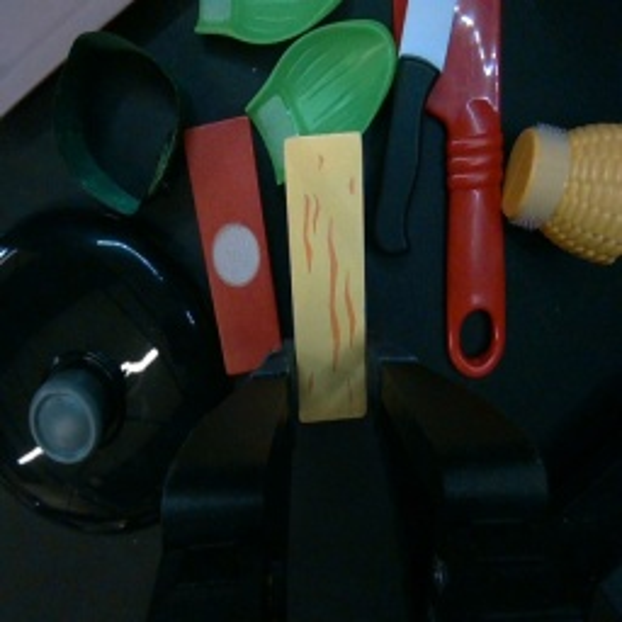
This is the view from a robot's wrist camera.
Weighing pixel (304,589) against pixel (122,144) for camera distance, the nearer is pixel (122,144).
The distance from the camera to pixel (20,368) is 15.3 cm.
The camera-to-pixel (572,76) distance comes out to 15.5 cm.
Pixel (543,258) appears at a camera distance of 16.9 cm.
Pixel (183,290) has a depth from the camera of 15.2 cm.
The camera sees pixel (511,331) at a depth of 17.5 cm.
